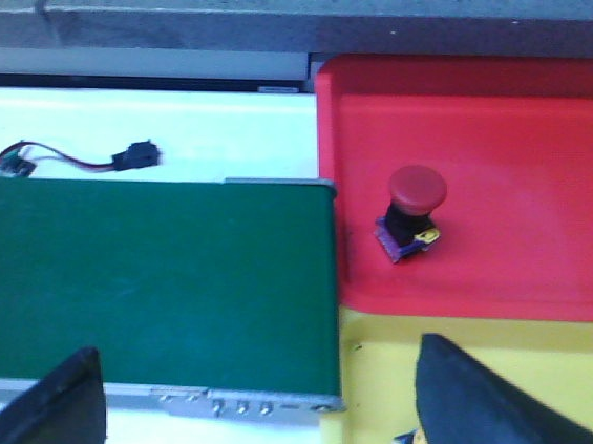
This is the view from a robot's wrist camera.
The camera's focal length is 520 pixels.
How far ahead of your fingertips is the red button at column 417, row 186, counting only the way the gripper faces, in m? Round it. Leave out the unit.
0.24
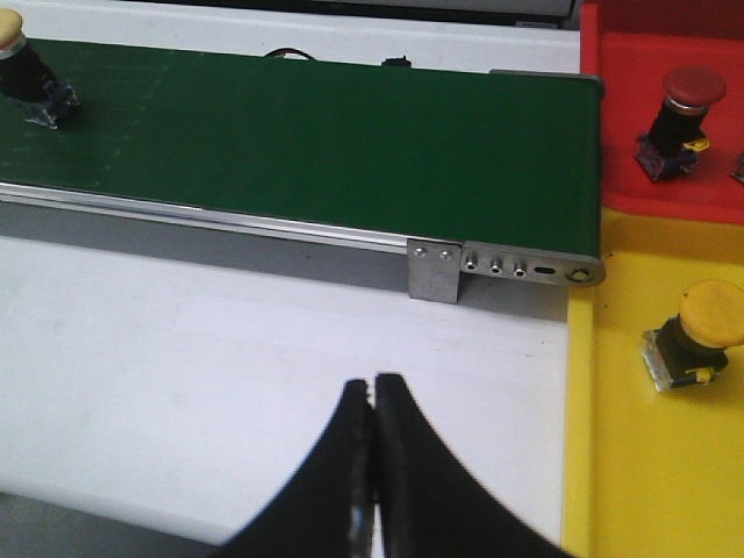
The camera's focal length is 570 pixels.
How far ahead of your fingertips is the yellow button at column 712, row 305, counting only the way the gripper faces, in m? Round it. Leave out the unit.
0.17
